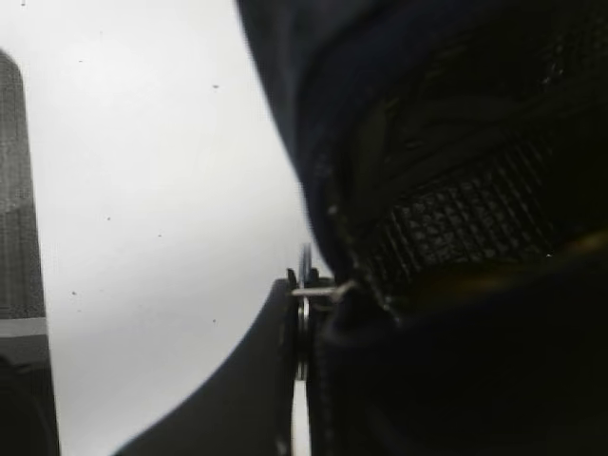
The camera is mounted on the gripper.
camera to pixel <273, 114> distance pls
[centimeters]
20.7 centimeters
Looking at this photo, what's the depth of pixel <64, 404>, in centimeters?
16.9 centimeters
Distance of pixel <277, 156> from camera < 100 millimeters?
no
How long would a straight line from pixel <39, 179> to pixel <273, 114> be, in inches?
4.3 inches
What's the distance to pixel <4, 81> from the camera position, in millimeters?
241 millimeters
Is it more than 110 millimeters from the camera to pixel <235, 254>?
yes
